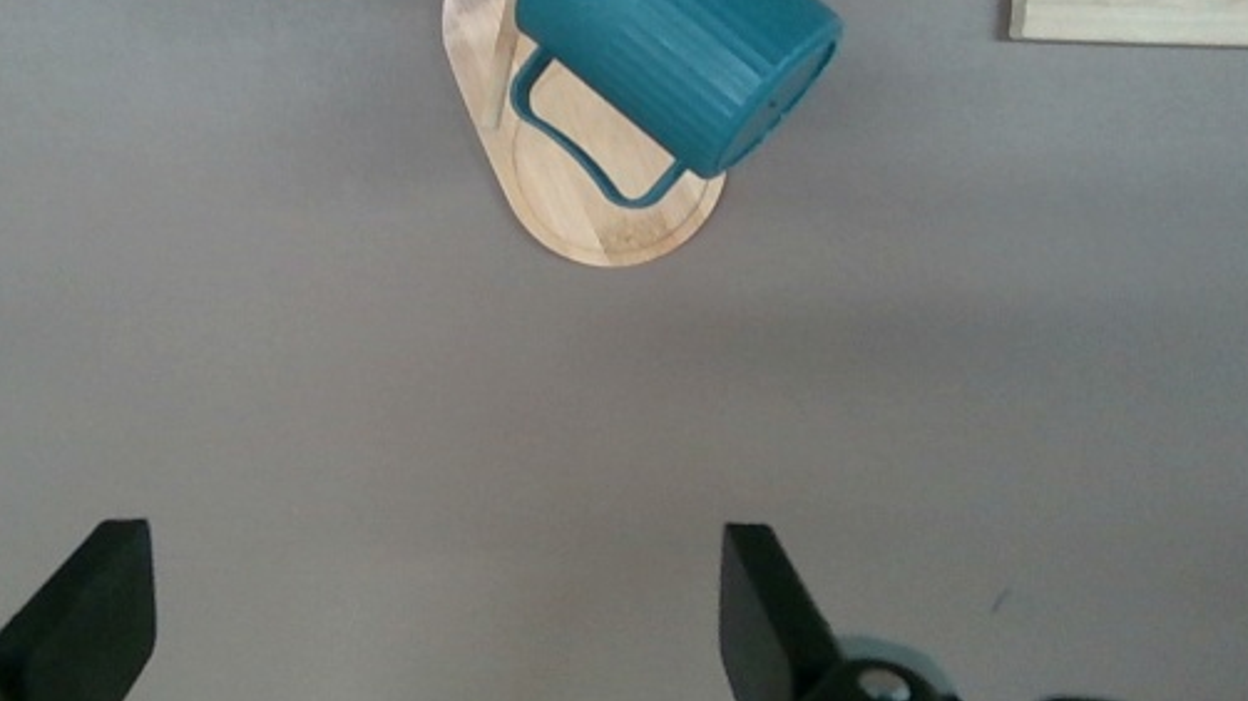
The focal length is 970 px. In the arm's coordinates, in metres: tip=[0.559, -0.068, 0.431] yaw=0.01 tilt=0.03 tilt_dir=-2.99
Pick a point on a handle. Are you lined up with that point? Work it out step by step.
Handle: pixel (525, 105)
Spot straight below the gripper: (500, 253)
Error right in the picture ≈ 0.017 m
Error up in the picture ≈ 0.086 m
Picture right, in the arm's axes = (cos(yaw), sin(yaw)) = (cos(0.01), sin(0.01)) = (1.000, 0.010)
Picture up, in the arm's axes = (-sin(yaw), cos(yaw)) = (-0.010, 1.000)
Move = error right × picture right + error up × picture up = 0.017 × (1.000, 0.010) + 0.086 × (-0.010, 1.000) = (0.016, 0.086) m
Goal = tip + move = (0.559, -0.068) + (0.016, 0.086) = (0.575, 0.018) m
Distance to move = √(0.016² + 0.086²) = 0.087 m
Lined up (within 0.02 m)? 0.087 ≥ 0.02, so no
